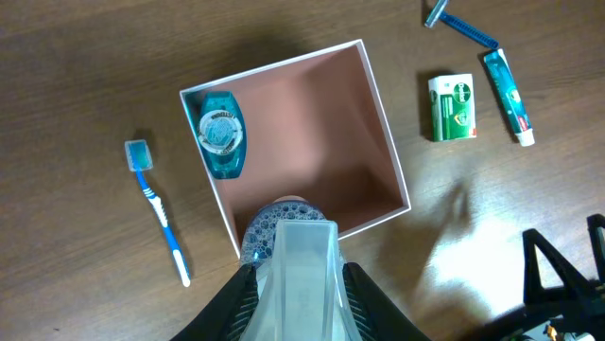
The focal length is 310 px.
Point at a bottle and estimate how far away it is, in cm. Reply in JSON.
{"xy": [221, 137], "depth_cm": 21.5}
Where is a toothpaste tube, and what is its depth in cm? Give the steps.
Location: (496, 64)
Opposite edges: (492, 52), (528, 145)
Span in the image = √((528 - 492)² + (145 - 52)²) = 100 px
True span ≈ 14.7 cm
Distance = focal length × true span / span in the image = 310 × 14.7 / 100 = 45.6 cm
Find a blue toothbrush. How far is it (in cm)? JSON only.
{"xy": [137, 150], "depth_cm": 35.9}
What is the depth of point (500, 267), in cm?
47.5
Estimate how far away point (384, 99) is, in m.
0.42
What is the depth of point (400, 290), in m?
0.45
